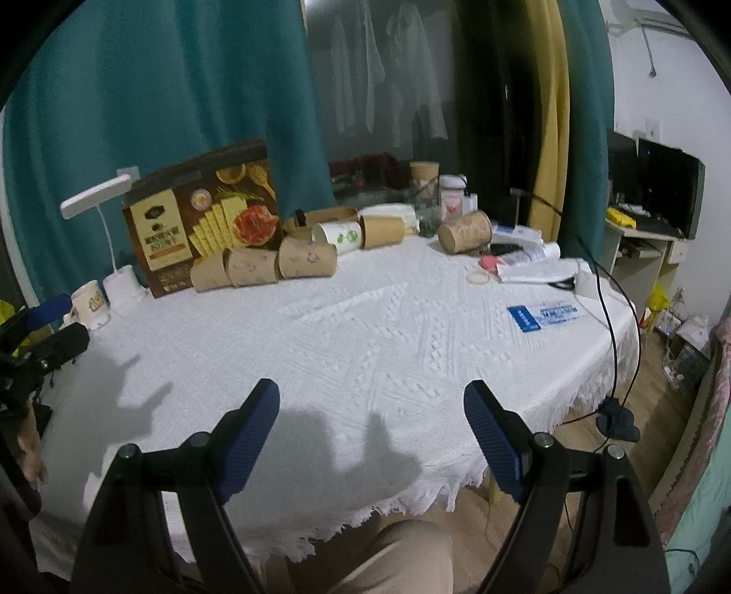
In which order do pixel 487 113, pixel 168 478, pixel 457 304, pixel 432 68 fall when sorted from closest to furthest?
1. pixel 168 478
2. pixel 457 304
3. pixel 487 113
4. pixel 432 68

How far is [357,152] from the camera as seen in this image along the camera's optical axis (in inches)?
40.09

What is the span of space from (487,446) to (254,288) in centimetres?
46.6

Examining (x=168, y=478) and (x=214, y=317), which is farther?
(x=214, y=317)

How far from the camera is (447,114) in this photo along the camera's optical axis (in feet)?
3.486

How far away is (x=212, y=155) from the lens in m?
0.405

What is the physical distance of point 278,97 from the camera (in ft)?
1.469

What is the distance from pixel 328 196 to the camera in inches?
25.03

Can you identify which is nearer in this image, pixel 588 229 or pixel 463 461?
pixel 463 461

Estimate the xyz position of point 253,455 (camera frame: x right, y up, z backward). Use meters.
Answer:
(-0.040, -0.051, -0.081)

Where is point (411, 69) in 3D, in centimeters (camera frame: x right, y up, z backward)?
(20.2, 116.1, -100.2)

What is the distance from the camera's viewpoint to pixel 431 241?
21.94 inches

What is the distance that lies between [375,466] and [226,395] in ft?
0.596

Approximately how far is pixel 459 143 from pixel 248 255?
1078 mm

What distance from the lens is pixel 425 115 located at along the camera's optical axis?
1158 mm

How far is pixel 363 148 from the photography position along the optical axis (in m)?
1.048

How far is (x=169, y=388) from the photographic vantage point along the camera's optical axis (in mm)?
278

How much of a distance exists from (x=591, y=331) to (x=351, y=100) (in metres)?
1.151

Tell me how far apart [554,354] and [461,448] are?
0.163 meters

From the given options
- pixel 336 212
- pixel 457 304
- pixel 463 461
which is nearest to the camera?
pixel 463 461

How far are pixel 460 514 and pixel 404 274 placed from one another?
76.0 cm

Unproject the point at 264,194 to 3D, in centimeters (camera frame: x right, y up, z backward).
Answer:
(-20.1, 21.3, -48.1)

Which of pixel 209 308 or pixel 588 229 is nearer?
pixel 209 308
